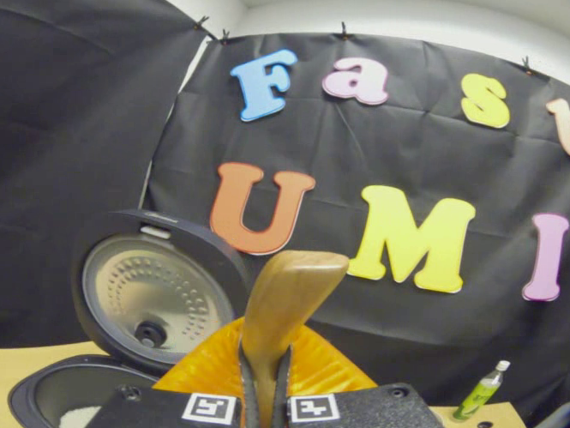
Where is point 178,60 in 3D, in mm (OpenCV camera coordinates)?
(-407, -696, 883)

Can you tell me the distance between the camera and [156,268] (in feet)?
0.778

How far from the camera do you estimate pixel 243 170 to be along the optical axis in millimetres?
856

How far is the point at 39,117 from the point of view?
0.514 metres

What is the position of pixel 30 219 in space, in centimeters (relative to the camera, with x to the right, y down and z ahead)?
(-73.9, 2.0, 55.1)

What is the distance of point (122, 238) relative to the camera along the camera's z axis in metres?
0.221

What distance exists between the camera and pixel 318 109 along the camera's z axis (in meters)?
0.855

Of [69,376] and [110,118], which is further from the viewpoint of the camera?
[110,118]

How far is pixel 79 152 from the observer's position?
0.659 meters

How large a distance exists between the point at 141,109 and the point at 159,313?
85.5cm

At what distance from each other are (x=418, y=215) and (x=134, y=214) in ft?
2.338

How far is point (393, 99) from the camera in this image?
79.3 centimetres

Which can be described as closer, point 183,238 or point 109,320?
point 183,238

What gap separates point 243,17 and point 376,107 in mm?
1752

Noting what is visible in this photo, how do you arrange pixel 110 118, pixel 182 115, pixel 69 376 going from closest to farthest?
pixel 69 376
pixel 110 118
pixel 182 115

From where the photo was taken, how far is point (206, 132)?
0.912 meters

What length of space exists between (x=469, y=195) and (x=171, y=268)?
0.798 meters

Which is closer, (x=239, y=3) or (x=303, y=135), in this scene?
(x=303, y=135)

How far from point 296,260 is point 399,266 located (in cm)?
69.3

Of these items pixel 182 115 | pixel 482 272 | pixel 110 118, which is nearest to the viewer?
pixel 482 272

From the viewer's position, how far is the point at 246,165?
2.820 feet

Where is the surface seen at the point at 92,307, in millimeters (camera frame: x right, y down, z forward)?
(-218, 125, 244)

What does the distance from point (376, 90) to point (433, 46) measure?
38.7cm
